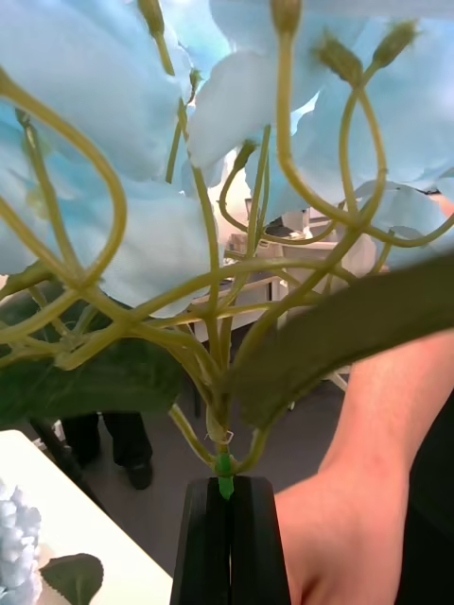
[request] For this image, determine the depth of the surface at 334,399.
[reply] 2235mm
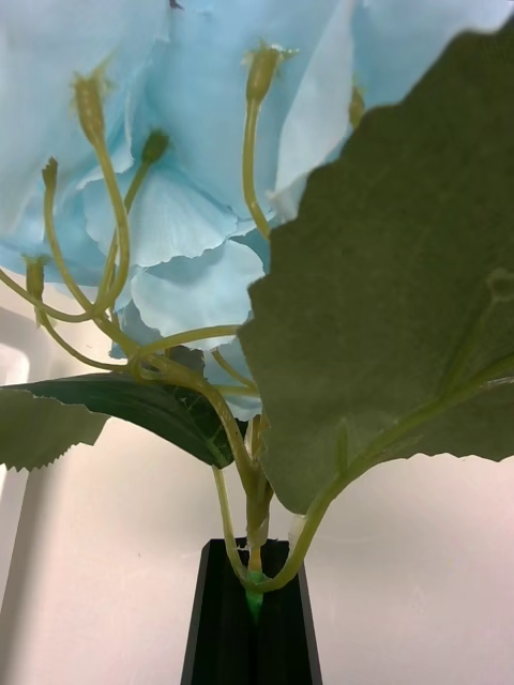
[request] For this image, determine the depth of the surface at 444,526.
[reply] 277mm
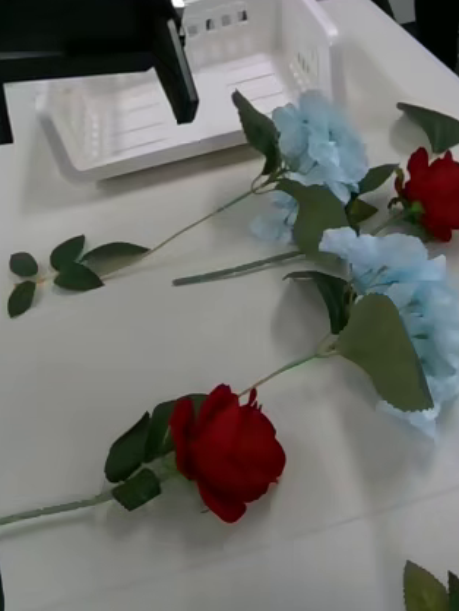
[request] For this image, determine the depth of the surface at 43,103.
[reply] 645mm
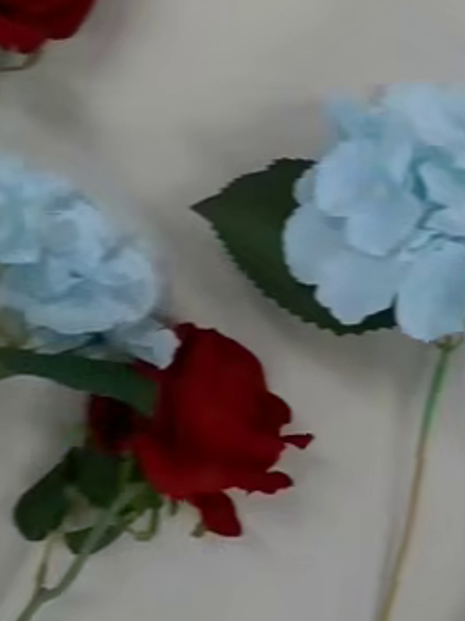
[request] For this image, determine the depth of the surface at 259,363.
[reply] 333mm
